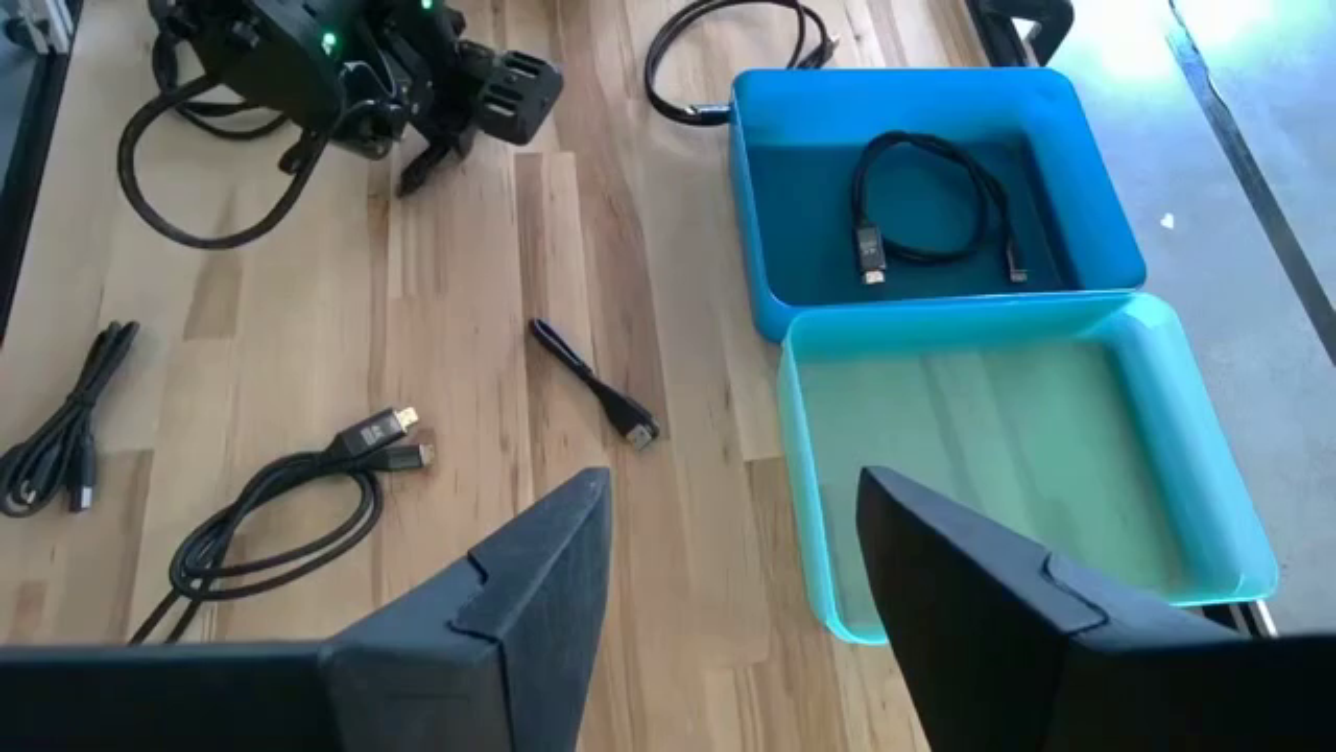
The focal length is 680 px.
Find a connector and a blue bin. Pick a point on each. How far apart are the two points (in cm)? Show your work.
Connector: at (383, 429), depth ~ 40.5 cm
Blue bin: at (808, 113), depth ~ 50.6 cm
Gap across the image ~ 35.8 cm
Depth gap = 50.6 - 40.5 = 10.1 cm
Distance = sqrt(gap across the image**2 + depth gap**2) = sqrt(35.8**2 + 10.1**2) = 37.2 cm
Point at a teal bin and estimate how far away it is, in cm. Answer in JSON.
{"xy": [1023, 397], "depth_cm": 46.7}
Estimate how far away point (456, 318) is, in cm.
45.2
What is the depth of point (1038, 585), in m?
0.067
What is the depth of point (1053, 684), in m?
0.061
